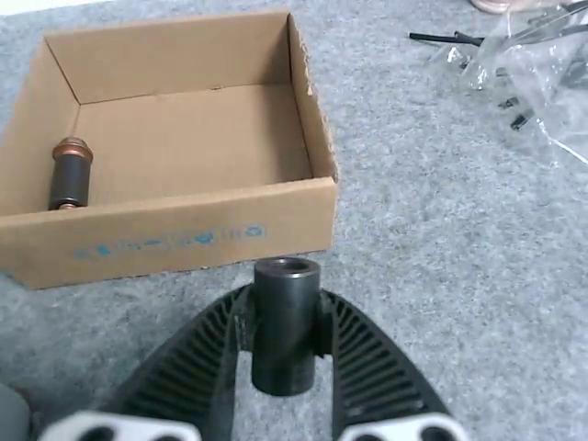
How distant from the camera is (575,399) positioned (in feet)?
0.551

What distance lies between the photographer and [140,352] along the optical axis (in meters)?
0.180

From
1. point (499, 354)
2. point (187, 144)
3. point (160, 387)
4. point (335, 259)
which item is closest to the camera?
point (160, 387)

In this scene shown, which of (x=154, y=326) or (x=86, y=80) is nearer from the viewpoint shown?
(x=154, y=326)

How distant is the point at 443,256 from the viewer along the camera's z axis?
0.209 m

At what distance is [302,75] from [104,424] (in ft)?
0.682

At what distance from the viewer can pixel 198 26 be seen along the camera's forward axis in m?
0.256

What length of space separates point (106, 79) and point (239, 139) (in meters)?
0.098

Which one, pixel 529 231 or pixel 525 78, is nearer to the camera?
pixel 529 231

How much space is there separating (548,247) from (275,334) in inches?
6.50

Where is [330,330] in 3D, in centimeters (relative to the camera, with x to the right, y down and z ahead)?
(0.7, 3.0, 11.4)

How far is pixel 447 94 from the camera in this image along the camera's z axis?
0.944 feet

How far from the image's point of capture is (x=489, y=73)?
0.295m

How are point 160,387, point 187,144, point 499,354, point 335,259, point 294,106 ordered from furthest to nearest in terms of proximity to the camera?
point 294,106 > point 187,144 > point 335,259 > point 499,354 > point 160,387

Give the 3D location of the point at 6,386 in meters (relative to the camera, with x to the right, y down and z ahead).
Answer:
(-0.124, 0.069, 0.171)

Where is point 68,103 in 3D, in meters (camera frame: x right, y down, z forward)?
(-0.153, -0.076, 0.268)

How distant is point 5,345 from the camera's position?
182 mm

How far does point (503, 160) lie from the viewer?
249 mm

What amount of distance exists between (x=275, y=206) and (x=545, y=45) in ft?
0.774

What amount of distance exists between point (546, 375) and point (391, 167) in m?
0.130

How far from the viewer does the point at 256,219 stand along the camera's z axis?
180 millimetres

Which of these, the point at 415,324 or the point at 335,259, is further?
the point at 335,259

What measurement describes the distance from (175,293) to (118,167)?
96mm
